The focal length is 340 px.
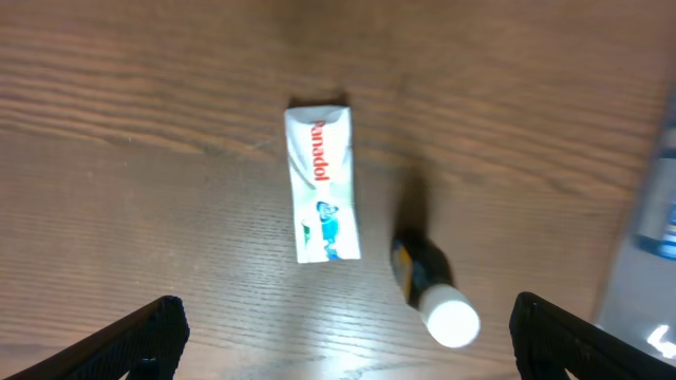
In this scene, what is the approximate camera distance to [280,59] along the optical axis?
0.905 feet

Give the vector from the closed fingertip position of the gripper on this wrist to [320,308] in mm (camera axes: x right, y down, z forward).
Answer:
(-18, 76, 223)

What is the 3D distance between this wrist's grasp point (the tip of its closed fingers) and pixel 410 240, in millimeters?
201

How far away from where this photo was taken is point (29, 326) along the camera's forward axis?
30.7 centimetres

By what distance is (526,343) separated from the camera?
0.287ft

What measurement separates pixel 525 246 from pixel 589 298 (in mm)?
90

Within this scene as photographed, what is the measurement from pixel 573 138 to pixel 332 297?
0.26m

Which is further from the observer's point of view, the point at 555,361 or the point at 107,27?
the point at 107,27

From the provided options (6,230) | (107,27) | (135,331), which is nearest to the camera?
(135,331)

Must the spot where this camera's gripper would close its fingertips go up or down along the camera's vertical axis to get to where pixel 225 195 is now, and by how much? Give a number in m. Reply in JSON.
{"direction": "up", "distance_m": 0.029}

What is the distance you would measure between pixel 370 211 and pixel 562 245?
18.6 centimetres

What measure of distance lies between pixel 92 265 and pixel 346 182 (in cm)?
23.8

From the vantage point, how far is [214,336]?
318mm

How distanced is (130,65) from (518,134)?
1.075 ft

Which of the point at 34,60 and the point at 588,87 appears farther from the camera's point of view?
the point at 588,87

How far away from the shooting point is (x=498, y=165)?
0.30 m

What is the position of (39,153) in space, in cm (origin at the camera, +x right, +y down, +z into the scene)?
(-24.8, -3.1, 28.0)

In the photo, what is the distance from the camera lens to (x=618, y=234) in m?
0.32

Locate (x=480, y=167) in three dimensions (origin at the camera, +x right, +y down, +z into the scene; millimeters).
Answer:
(123, -21, 302)

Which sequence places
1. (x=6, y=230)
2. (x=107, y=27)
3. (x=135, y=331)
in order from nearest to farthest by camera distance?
(x=135, y=331)
(x=107, y=27)
(x=6, y=230)

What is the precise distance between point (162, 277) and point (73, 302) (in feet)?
0.28

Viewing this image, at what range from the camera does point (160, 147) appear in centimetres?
28.4

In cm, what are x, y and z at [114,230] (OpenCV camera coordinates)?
(-19.6, 3.5, 29.5)

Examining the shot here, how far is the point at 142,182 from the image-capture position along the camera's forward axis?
288 mm

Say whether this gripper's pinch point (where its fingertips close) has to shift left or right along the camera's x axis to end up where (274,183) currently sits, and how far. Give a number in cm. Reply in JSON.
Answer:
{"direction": "left", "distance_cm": 5.6}

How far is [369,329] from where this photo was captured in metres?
0.33
